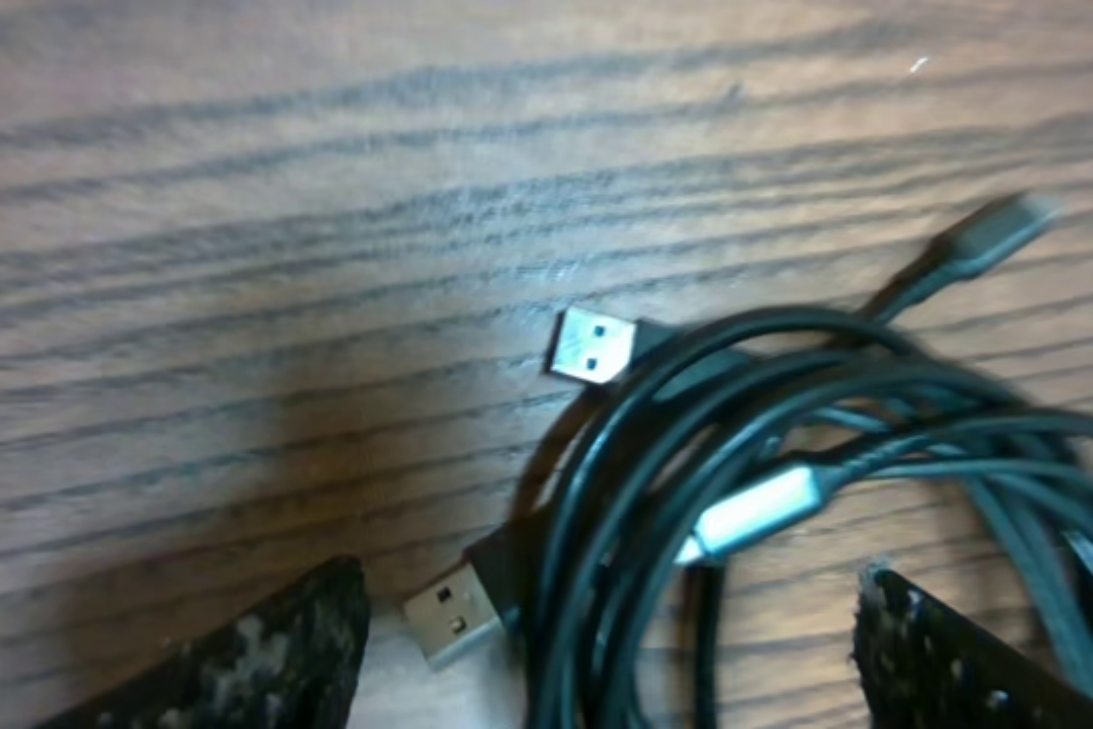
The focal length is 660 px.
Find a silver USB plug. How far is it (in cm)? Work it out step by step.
Location: (594, 335)
Endpoints: (557, 338), (630, 357)
Span in pixels = sqrt((630 - 557)^2 + (357 - 338)^2) = 75 px
Real span ≈ 1.3 cm
Depth = focal length * real span / span in pixels = 660 * 1.3 / 75 = 11.4 cm
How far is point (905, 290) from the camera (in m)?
0.136
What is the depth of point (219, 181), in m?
0.102
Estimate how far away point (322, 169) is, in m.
0.107
